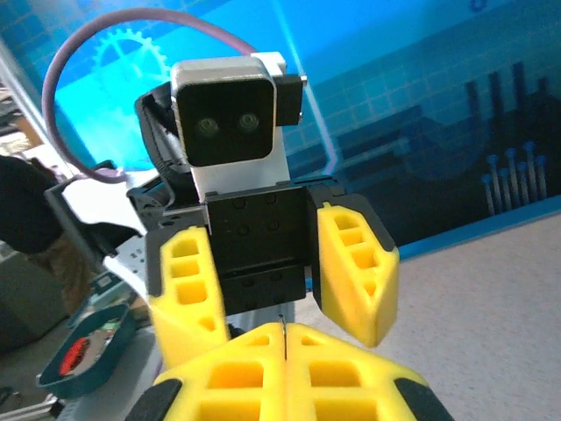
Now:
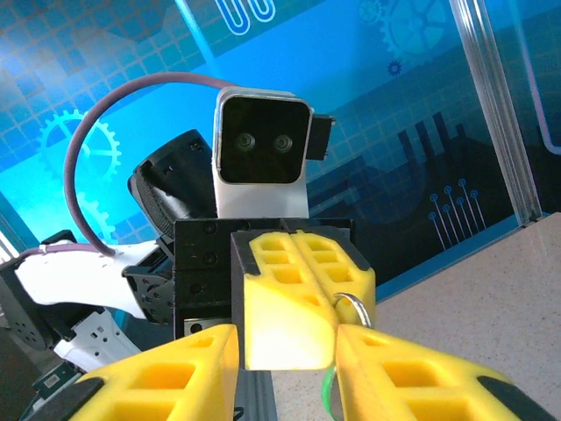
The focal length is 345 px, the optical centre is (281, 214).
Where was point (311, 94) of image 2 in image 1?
[373, 31]
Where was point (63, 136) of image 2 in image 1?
[117, 56]
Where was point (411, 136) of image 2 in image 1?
[481, 87]
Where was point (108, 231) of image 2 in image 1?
hidden
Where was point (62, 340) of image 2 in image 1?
[108, 256]
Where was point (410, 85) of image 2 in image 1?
[493, 26]
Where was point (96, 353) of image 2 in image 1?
[135, 271]
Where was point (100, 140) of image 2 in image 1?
[151, 64]
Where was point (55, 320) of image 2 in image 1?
[101, 239]
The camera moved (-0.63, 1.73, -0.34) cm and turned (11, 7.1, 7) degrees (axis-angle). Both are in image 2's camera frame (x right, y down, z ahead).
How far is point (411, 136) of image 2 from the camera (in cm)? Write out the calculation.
In image 1: (481, 87)
Lens distortion: small
Corrected for the turn = (481, 87) rotated by (-11, -7.1, -7) degrees = (408, 145)
Disparity in y = 145 - 136 = 9 px, too small to triangulate
Estimated depth ≈ 74.3 cm
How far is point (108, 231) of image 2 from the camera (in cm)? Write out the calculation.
In image 1: hidden, so can't triangulate
Estimated depth ≈ 71.4 cm
